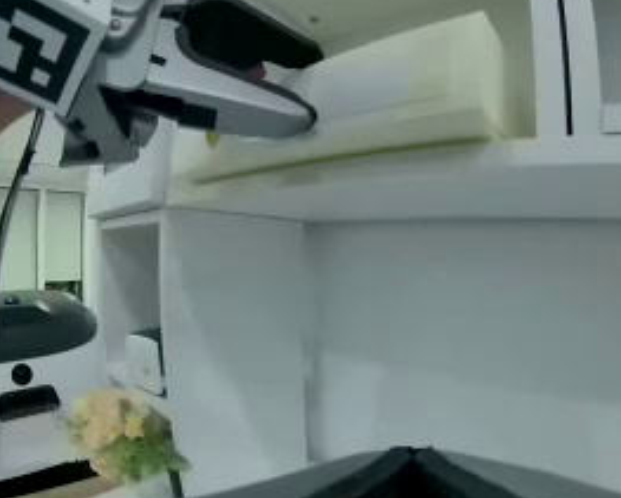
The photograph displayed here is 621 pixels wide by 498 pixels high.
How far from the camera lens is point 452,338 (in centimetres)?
42.0

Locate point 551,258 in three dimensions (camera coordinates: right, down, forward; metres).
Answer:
(0.266, 0.008, 0.336)

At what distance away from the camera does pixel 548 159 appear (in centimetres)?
14.5

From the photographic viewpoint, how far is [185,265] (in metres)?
0.434

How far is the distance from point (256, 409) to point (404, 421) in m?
0.219

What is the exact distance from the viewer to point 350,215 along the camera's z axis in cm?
47.0

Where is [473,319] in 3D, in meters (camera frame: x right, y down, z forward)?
(0.198, 0.088, 0.400)

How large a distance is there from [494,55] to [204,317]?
0.415 meters

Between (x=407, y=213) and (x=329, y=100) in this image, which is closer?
(x=329, y=100)

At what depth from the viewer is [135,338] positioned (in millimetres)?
493

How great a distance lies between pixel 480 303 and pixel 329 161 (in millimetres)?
273

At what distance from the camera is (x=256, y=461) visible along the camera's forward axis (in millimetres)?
504

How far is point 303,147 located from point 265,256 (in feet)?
0.971

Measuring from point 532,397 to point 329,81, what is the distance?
39.8 centimetres

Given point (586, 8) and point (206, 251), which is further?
point (206, 251)

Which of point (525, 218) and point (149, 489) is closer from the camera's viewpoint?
point (525, 218)

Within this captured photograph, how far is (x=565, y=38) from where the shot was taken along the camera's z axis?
0.463ft

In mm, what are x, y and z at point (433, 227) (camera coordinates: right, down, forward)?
(157, -29, 441)

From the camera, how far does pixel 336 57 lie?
21.8 cm

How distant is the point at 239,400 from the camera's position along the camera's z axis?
48.7cm

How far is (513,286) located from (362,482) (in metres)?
0.365

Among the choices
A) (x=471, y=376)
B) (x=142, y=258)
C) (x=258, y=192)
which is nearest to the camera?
(x=258, y=192)

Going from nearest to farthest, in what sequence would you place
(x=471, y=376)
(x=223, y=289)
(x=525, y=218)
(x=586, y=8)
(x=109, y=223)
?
(x=586, y=8) → (x=525, y=218) → (x=471, y=376) → (x=223, y=289) → (x=109, y=223)
